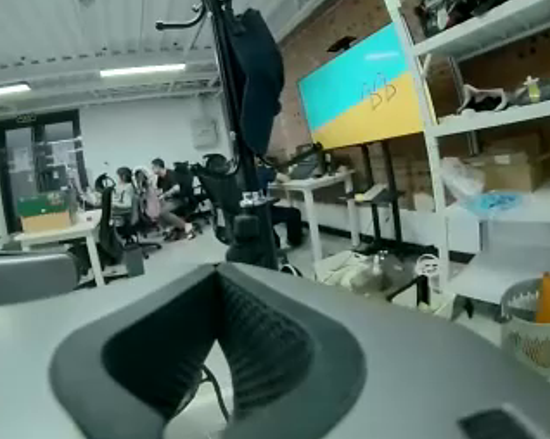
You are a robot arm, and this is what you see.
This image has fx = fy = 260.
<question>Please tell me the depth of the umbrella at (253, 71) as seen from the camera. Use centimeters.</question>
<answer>36.7 centimeters</answer>
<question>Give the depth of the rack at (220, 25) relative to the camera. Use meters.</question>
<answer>0.381 meters</answer>
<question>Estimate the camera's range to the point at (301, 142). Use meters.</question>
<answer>3.072 meters</answer>
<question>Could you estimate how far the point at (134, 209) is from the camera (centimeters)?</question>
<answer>298.8 centimeters</answer>
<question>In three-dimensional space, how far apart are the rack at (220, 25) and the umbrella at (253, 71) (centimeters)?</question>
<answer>13.7 centimeters</answer>
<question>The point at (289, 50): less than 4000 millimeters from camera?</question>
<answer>yes</answer>
